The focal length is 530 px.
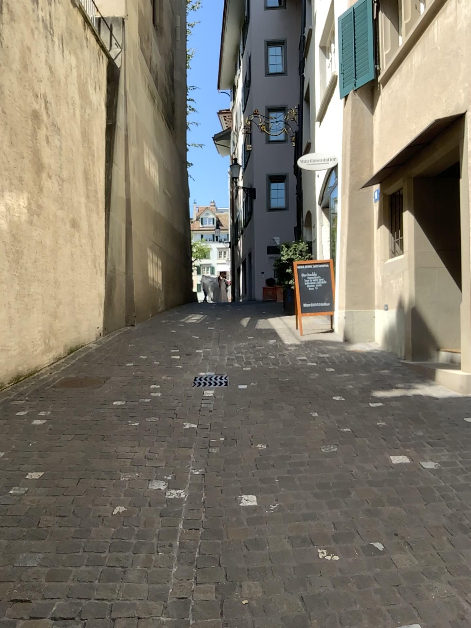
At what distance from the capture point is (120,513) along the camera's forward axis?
269 cm

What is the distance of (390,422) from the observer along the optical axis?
3.94 meters

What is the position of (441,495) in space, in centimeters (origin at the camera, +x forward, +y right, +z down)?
(281, 109, 97)

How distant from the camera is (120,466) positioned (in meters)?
3.26

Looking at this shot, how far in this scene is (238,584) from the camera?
215 centimetres

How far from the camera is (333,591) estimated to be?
208 cm

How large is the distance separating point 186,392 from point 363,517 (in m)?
2.53

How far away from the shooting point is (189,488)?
2990 millimetres

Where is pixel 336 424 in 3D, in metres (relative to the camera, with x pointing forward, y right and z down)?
(3.96, 0.75, 0.84)

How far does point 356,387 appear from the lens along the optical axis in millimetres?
4891

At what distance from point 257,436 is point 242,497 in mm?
921

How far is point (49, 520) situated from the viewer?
8.59 feet

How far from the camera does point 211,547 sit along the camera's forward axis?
7.91 ft

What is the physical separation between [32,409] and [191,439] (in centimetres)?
147

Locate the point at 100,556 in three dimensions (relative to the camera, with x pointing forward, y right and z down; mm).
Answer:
(2314, -595, 1072)

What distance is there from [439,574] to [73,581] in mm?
1492
